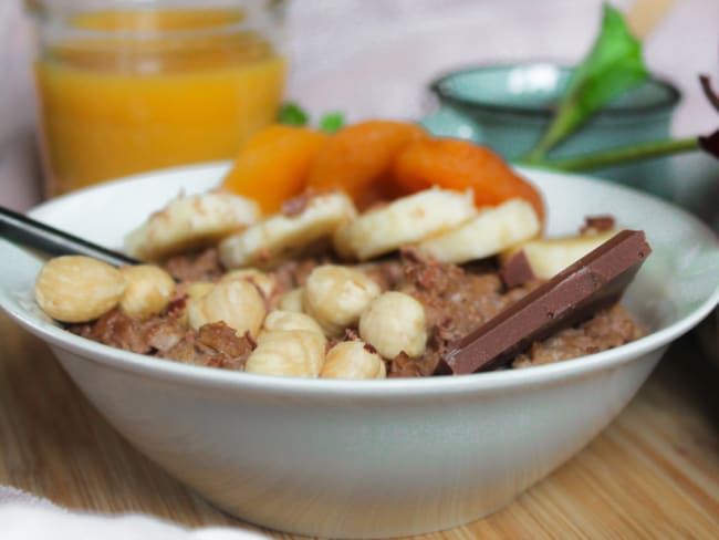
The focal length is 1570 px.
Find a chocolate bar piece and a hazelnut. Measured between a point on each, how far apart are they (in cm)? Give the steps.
Chocolate bar piece: pixel (552, 305), depth: about 32.3 cm
Hazelnut: pixel (77, 288), depth: about 33.6 cm
Difference in the image plane: about 10.0 cm
Depth difference = 33.6 - 32.3 = 1.3 cm
Total distance = sqrt(difference in the image plane^2 + depth difference^2) = sqrt(10.0^2 + 1.3^2) = 10.1 cm
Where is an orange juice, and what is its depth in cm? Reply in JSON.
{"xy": [153, 93], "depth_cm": 49.3}
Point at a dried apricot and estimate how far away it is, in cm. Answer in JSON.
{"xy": [462, 172], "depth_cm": 37.1}
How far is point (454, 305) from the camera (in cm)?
34.9
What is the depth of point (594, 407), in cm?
32.4
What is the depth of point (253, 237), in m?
0.370
